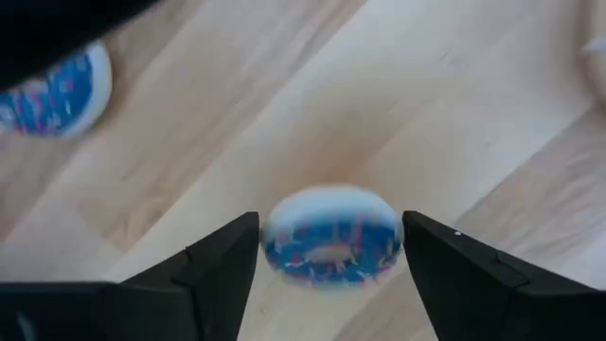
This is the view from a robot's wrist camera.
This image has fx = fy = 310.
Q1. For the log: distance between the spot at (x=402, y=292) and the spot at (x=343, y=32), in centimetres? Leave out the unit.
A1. 10.9

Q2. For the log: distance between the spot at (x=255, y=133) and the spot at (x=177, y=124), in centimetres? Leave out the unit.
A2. 3.1

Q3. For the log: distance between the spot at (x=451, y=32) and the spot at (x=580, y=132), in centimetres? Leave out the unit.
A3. 6.2

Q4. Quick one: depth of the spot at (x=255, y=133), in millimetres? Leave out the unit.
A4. 120

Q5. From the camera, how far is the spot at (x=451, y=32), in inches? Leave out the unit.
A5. 4.3

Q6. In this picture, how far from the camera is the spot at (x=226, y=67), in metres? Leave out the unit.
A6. 0.115

